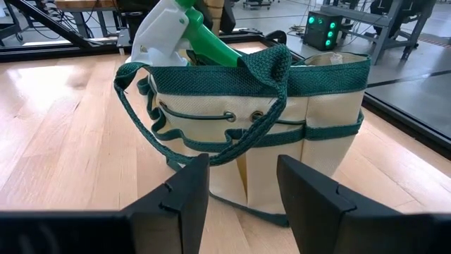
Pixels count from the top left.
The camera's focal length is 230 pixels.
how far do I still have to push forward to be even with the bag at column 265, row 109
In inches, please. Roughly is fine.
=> roughly 2 inches
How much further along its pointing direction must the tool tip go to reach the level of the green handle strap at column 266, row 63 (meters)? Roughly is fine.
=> roughly 0.04 meters
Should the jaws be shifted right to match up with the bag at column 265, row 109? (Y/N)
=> Y
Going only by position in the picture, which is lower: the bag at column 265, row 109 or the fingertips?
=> the fingertips
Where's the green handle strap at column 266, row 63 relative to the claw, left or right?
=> right
